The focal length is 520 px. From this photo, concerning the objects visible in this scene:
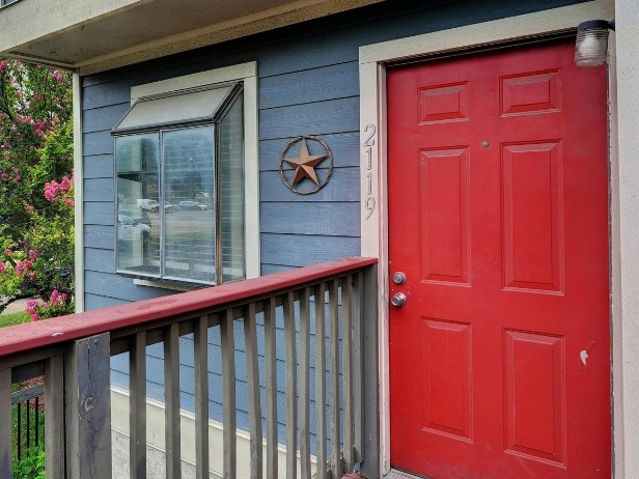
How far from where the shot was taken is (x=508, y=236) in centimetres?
227

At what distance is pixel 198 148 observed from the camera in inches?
110

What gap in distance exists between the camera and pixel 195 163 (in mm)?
2828

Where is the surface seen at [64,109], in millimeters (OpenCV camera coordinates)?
(-3396, -1733, 6292)

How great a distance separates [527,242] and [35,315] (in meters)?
4.96

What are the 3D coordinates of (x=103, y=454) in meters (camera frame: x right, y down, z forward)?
(-0.49, 0.48, 1.13)

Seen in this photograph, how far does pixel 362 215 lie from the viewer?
8.05ft

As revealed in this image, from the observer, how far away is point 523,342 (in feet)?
7.51

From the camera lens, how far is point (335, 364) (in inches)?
84.7

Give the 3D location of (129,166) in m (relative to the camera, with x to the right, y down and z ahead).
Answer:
(-1.24, -0.47, 3.16)

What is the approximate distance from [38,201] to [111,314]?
5.70 m

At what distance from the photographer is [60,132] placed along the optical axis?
5.78 m

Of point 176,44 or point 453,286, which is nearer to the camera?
point 453,286

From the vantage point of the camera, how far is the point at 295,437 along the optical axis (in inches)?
73.3

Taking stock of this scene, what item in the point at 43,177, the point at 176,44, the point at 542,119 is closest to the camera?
the point at 542,119

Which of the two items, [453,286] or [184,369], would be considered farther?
[184,369]

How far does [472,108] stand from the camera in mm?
2274

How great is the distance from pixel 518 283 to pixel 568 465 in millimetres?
695

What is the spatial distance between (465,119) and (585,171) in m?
0.48

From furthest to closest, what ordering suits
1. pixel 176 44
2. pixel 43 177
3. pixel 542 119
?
pixel 43 177 → pixel 176 44 → pixel 542 119

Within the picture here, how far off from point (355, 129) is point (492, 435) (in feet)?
4.70

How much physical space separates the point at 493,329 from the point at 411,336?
0.34 metres

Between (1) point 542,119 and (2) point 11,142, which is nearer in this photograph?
(1) point 542,119
